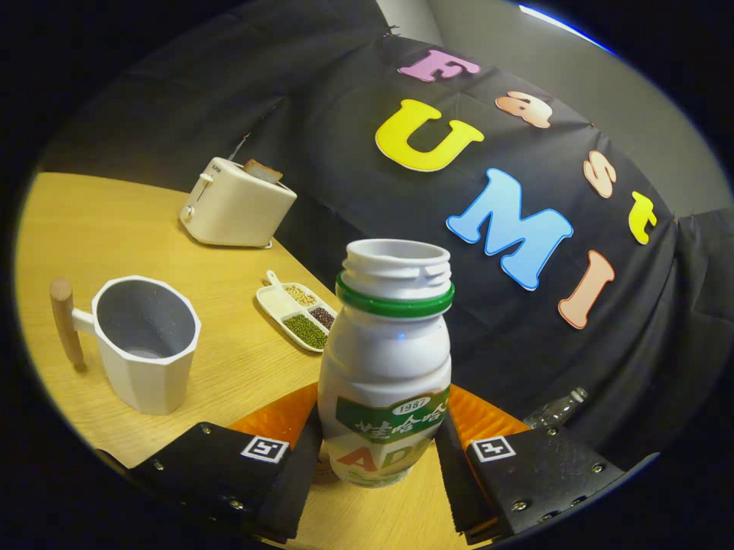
- From where the camera stands, is the spot at pixel (222, 179) or the spot at pixel (494, 179) closer?
= spot at pixel (222, 179)
- Find which of the spot at pixel (422, 294) and the spot at pixel (242, 254) lies farther from the camera.
= spot at pixel (242, 254)
- For this image, is the camera closer to the spot at pixel (505, 322) or not, when compared with the spot at pixel (298, 339)?
= no
